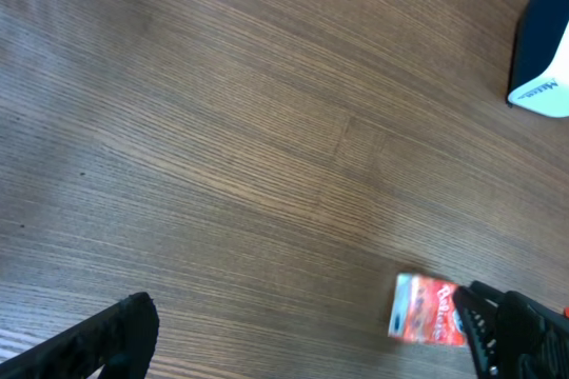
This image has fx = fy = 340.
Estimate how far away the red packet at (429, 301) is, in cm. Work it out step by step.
Real size ≈ 5.4 cm
Opposite edges: (426, 342), (431, 278)
Apparent size = √((431 - 426)² + (342 - 278)²) = 64 px
Distance = focal length · real size / apparent size = 340 · 5.4 / 64 = 28.7 cm
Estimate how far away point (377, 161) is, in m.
0.30
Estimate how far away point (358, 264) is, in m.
0.29
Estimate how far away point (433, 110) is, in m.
0.32
